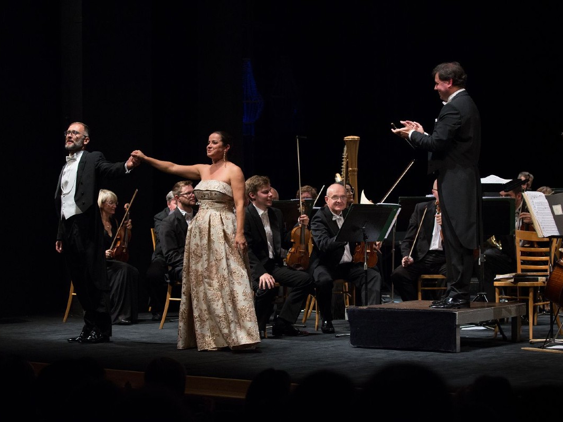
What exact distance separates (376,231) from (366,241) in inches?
4.1

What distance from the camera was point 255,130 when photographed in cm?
2386

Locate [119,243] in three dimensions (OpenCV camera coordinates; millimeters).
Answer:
(-1416, 284, 14116)

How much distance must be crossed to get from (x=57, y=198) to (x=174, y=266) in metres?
2.31

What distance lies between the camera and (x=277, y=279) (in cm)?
1155

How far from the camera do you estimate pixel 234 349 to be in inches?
391

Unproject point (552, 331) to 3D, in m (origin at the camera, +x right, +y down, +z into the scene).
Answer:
(1.72, 0.76, 10.28)

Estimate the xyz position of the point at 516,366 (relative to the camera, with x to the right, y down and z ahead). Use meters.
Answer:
(1.20, 0.80, 8.25)

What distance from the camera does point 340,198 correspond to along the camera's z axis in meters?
12.2

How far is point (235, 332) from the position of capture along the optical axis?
32.3 ft

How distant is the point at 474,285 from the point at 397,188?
6992 mm

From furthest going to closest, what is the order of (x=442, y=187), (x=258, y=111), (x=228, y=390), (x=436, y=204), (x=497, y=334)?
(x=258, y=111), (x=436, y=204), (x=497, y=334), (x=442, y=187), (x=228, y=390)

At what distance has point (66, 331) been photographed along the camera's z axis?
486 inches

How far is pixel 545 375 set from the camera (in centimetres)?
768

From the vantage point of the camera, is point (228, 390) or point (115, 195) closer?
point (228, 390)

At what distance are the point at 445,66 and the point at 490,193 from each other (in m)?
9.78

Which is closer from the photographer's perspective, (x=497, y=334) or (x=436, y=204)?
(x=497, y=334)

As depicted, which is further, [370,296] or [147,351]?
[370,296]

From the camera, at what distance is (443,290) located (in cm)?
1391

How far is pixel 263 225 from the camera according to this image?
37.7ft

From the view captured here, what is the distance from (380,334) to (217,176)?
1.45m

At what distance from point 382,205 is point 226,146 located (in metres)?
1.25

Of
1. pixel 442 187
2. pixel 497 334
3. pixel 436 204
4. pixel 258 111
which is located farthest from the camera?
pixel 258 111
